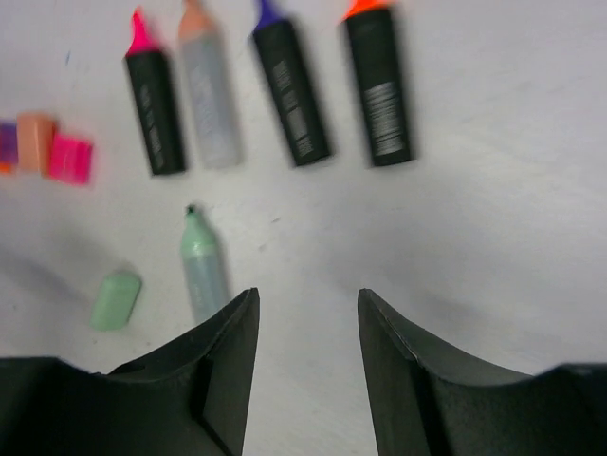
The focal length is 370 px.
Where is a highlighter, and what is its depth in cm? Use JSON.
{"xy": [275, 37], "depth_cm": 18.8}
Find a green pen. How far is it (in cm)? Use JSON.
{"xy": [201, 252], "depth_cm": 22.3}
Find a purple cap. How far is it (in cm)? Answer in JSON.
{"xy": [9, 156], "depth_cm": 26.4}
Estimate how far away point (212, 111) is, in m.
0.208
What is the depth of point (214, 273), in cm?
22.6
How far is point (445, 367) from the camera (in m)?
0.073
